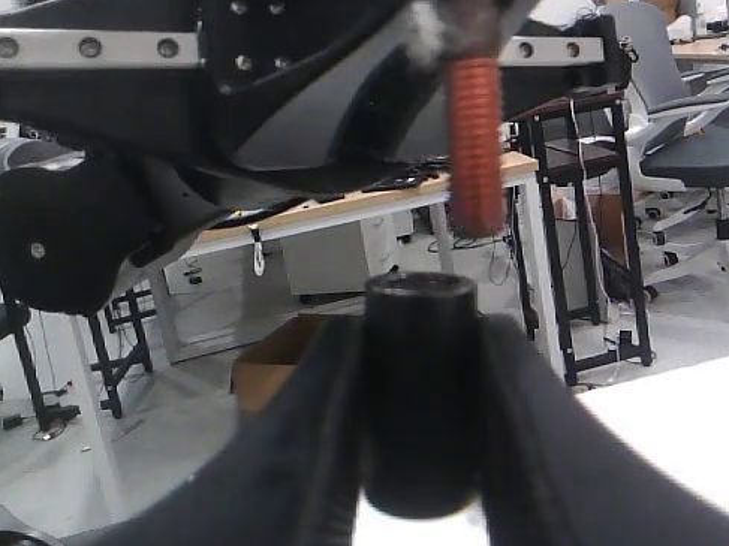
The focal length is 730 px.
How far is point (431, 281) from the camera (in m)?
0.11
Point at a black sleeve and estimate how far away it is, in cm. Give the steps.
Location: (418, 412)
Edge pixels: (421, 273), (421, 518)
Size in the image = 518 − 273 = 245 px
Actual size ≈ 3.4 cm
Depth = focal length × actual size / size in the image = 730 × 3.4 / 245 = 10.1 cm
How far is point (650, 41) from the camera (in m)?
2.61
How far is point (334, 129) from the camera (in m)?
0.15
